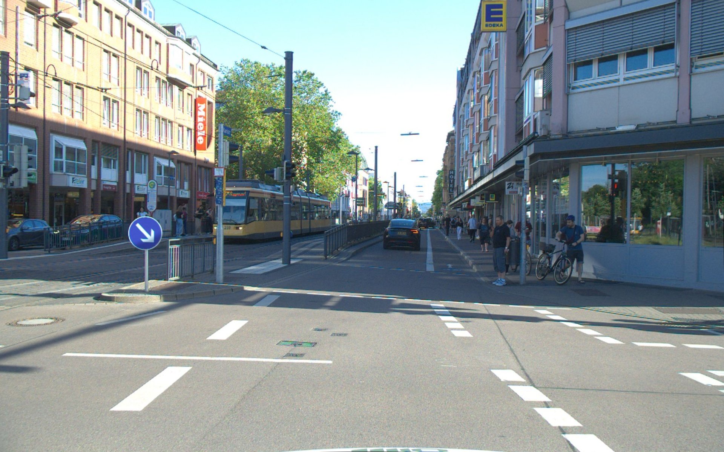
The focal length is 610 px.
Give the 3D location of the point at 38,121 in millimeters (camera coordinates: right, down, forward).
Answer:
(-19885, -5800, 36704)

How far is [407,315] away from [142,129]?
1784 inches

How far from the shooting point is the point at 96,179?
43774 millimetres

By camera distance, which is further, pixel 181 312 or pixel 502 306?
pixel 502 306

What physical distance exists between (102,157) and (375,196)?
20.1m

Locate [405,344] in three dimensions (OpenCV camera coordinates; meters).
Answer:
(0.49, 1.48, 7.77)

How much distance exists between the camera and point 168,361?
663 centimetres

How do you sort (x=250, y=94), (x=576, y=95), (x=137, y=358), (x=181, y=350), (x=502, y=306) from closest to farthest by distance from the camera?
(x=137, y=358)
(x=181, y=350)
(x=502, y=306)
(x=576, y=95)
(x=250, y=94)

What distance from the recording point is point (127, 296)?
1082cm

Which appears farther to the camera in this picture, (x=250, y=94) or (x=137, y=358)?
(x=250, y=94)

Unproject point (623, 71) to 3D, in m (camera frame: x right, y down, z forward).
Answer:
(6.67, -3.75, 15.87)

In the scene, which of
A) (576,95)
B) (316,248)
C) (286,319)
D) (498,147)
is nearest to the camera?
(286,319)

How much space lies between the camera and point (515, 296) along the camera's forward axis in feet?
43.7

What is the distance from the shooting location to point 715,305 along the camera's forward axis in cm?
1216

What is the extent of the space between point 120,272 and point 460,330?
10.5 metres

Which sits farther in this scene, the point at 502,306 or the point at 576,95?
the point at 576,95

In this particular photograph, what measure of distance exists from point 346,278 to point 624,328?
7.63m

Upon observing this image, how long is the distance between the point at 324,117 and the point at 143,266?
205ft

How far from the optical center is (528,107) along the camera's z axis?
22394 mm

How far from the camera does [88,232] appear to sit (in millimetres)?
25956

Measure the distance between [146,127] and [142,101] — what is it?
2.33 meters

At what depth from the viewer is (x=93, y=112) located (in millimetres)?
42728

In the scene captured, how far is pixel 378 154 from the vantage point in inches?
1794
